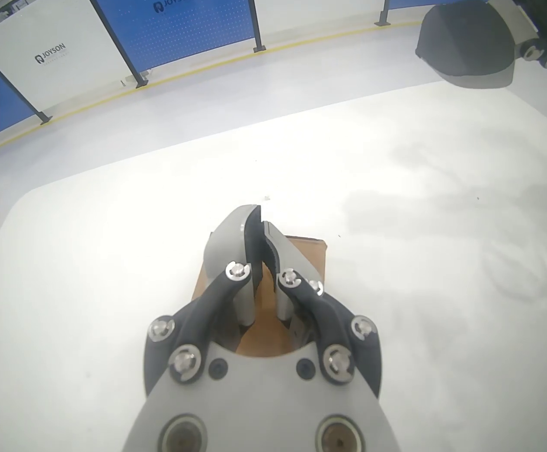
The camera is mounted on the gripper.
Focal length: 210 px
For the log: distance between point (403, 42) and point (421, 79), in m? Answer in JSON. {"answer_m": 0.748}
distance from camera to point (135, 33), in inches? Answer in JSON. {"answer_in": 77.0}
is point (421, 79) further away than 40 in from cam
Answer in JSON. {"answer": true}
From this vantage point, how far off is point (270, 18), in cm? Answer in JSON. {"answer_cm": 208.0}
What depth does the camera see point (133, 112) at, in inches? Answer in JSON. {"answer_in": 79.5}
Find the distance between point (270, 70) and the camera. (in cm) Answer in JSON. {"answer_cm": 199.6}
